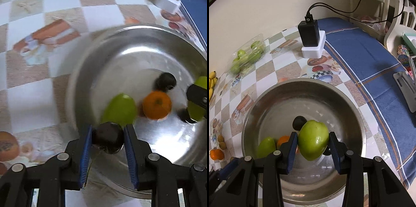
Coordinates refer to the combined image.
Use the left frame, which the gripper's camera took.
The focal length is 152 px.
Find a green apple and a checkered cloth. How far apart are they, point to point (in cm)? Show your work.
Green apple: pixel (119, 110), depth ≈ 16.3 cm
Checkered cloth: pixel (29, 18), depth ≈ 21.5 cm
Offset in the image plane ≈ 20.4 cm
Depth offset = 21.5 − 16.3 = 5.2 cm
Distance = √(offset in the image plane² + depth offset²) = √(20.4² + 5.2²) = 21.1 cm
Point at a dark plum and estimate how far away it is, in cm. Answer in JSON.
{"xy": [108, 140], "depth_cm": 11.8}
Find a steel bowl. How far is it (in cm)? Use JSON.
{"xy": [93, 52], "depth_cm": 18.1}
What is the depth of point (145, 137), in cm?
18.8
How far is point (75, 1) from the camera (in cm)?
24.1
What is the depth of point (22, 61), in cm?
19.3
